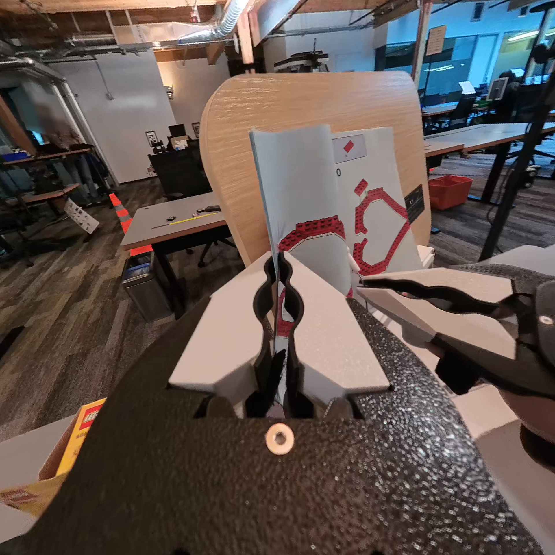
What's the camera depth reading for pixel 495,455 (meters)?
Approximately 0.27 metres
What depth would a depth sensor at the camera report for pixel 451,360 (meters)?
Approximately 0.16 metres
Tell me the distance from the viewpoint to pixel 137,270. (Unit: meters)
Approximately 1.65 metres
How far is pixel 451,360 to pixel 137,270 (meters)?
Approximately 1.86 metres
